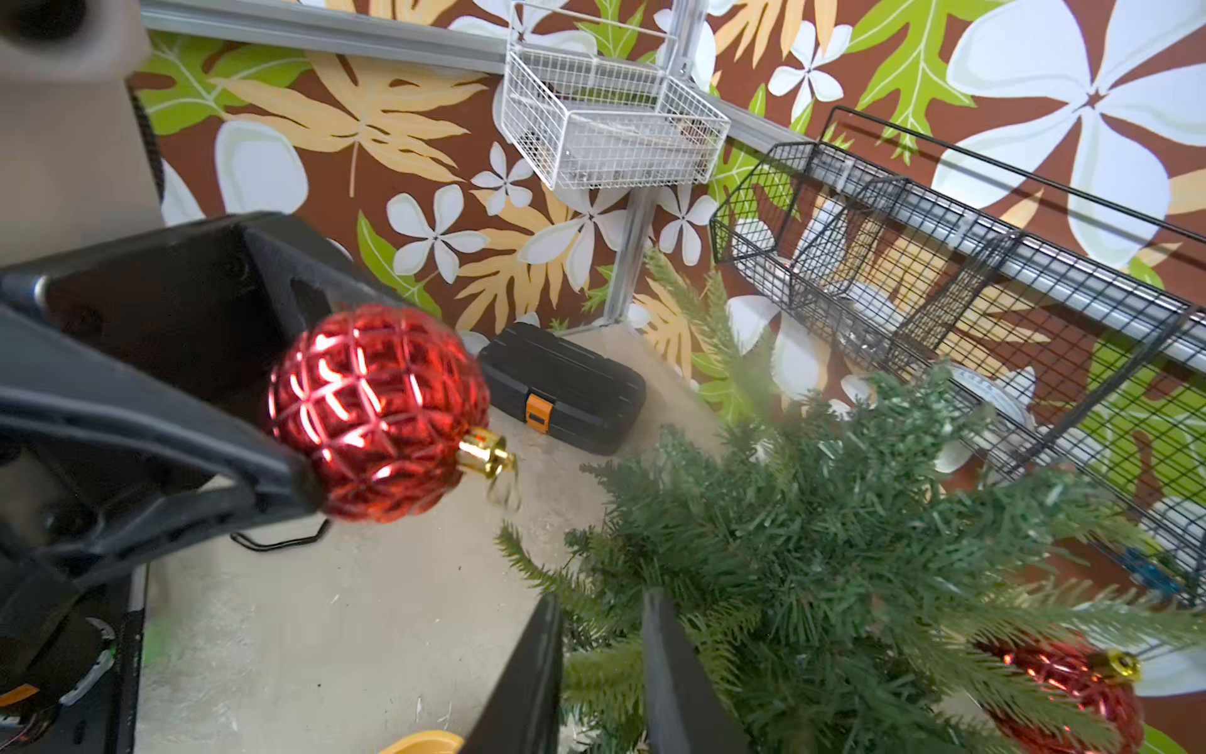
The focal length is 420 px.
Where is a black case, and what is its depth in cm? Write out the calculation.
Pixel: (534, 362)
Edge pixels: (480, 353), (634, 421)
Span in pixels = √((634 − 480)² + (421 − 353)²) = 168 px
True span ≈ 24.3 cm
Distance = focal length × true span ÷ span in pixels = 420 × 24.3 ÷ 168 = 60.8 cm
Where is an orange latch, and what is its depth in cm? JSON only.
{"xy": [537, 406], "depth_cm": 59.2}
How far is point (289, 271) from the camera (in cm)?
13.9
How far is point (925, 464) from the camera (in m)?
0.148
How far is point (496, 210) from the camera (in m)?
0.644
